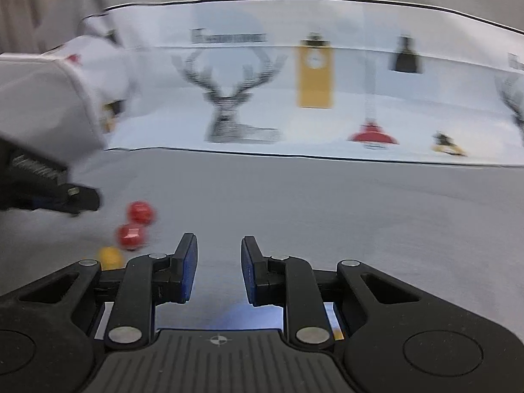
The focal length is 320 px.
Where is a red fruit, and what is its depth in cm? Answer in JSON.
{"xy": [141, 212], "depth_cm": 35.3}
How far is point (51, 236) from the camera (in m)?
0.352
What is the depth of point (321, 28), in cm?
49.5
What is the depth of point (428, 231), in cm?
30.6
